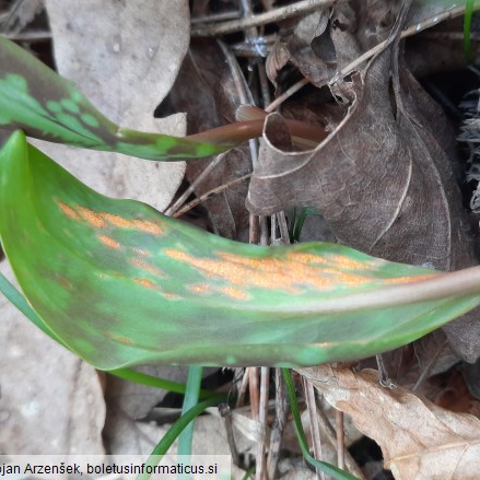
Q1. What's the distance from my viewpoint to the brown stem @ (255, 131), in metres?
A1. 0.166 metres

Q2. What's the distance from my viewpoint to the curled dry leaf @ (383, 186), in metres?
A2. 0.175 metres

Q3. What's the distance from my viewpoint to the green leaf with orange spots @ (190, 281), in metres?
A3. 0.158 metres

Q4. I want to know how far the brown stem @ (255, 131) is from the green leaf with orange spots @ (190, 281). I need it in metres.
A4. 0.030 metres

